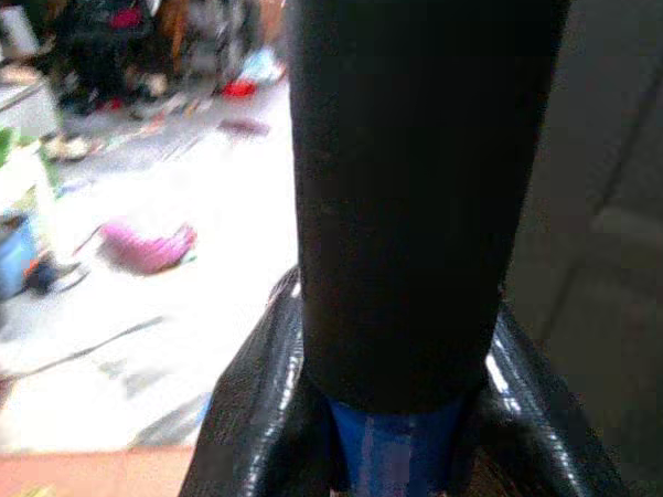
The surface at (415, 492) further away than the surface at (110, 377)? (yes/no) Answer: no
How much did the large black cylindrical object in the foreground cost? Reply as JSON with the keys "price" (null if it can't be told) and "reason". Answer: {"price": null, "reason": "The photo can't show what it cost."}
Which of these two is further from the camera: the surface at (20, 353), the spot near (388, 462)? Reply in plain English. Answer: The surface at (20, 353), by depth.
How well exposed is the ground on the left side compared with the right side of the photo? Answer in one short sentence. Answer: The ground on the left is overexposed and washed out, while the right side is dark.
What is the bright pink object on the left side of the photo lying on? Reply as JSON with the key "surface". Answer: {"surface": "floor"}
